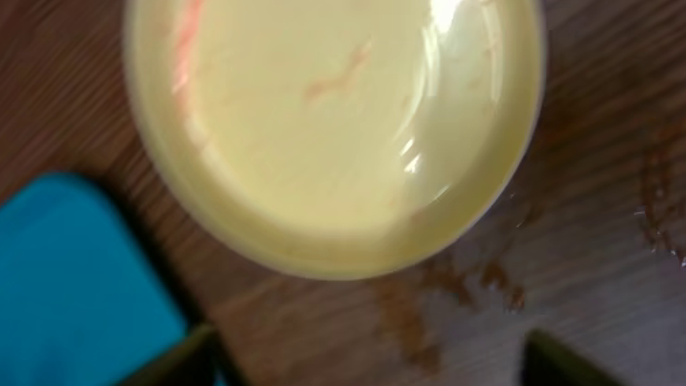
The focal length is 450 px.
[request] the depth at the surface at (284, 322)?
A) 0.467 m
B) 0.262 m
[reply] B
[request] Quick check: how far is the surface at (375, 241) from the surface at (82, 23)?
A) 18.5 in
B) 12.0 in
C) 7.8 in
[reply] C
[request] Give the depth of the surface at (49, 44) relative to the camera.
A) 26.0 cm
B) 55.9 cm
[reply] A
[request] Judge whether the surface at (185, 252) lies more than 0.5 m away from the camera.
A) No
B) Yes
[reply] A
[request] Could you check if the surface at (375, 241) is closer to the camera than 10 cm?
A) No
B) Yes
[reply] A
